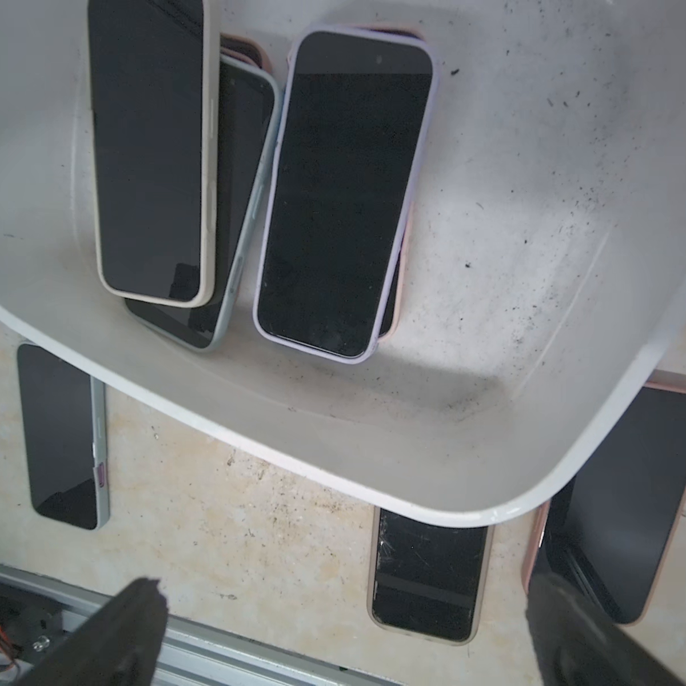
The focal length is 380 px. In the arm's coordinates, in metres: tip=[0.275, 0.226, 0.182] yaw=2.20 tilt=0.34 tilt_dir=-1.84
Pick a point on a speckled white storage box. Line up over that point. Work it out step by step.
Speckled white storage box: at (613, 118)
Where the gripper would land: (405, 389)
Gap right in the picture ≈ 0.102 m
Gap up in the picture ≈ 0.143 m
Picture right, in the arm's axes = (cos(yaw), sin(yaw)) = (cos(2.20), sin(2.20)) = (-0.589, 0.808)
Picture up, in the arm's axes = (-sin(yaw), cos(yaw)) = (-0.808, -0.589)
Move = gap right · picture right + gap up · picture up = 0.102 · (-0.589, 0.808) + 0.143 · (-0.808, -0.589) = (-0.176, -0.002) m
New position = tip + move = (0.275, 0.226) + (-0.176, -0.002) = (0.099, 0.224) m
Length of the move = √((-0.176)² + (-0.002)²) = 0.176 m
Lined up before the move (within 0.02 m)? 0.176 ≥ 0.02, so no
